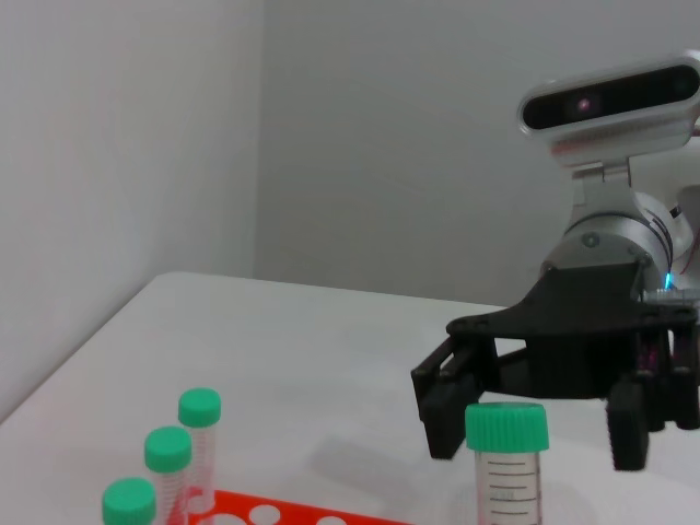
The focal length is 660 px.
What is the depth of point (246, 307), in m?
0.754
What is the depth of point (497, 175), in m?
1.078
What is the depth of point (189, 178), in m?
0.856
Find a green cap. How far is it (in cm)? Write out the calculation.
Location: (129, 497)
Edges: (102, 501), (154, 501)
Size in the image = 154 - 102 = 52 px
Actual size ≈ 2.1 cm
Distance from the camera = focal length · actual size / size in the image = 660 · 2.1 / 52 = 26.7 cm
